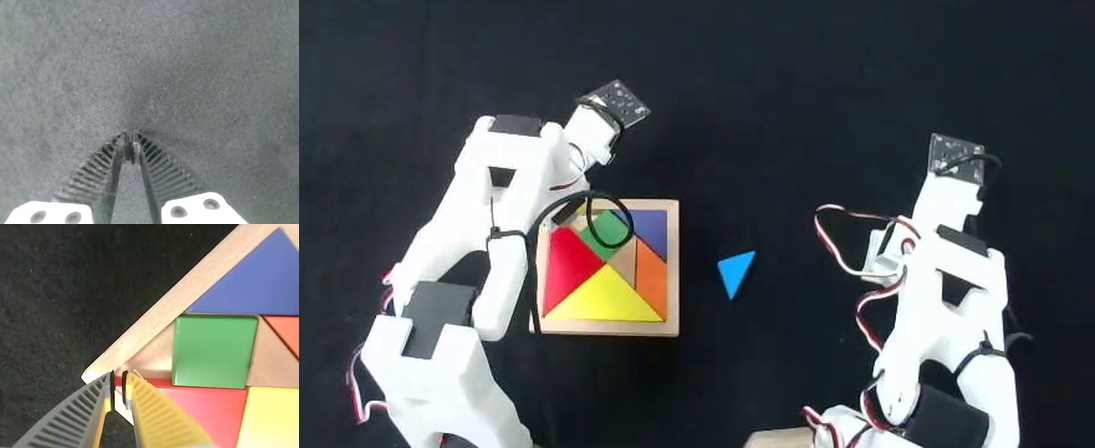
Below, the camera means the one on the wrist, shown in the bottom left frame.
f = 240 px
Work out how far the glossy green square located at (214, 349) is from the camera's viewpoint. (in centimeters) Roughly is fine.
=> 12 cm
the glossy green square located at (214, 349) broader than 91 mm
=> Nope
